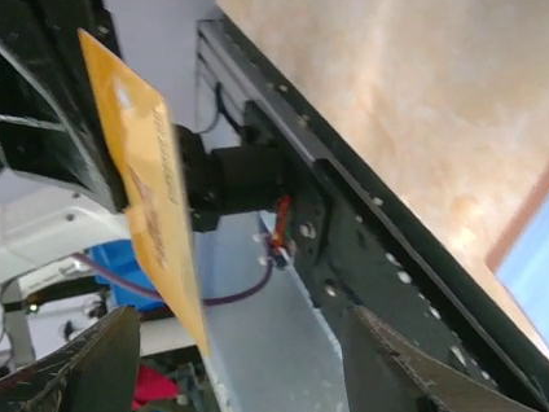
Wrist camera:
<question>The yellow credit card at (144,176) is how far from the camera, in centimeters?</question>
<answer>I'd estimate 15.5 cm.</answer>
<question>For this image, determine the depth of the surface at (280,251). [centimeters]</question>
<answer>Around 55.9 cm.</answer>
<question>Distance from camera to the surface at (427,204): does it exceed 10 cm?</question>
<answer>yes</answer>
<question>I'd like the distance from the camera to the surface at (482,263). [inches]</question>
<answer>Somewhere near 11.7 in.</answer>
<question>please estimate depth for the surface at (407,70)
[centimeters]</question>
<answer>I'd say 33.7 cm.</answer>
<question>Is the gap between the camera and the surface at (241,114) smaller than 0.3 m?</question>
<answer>no</answer>
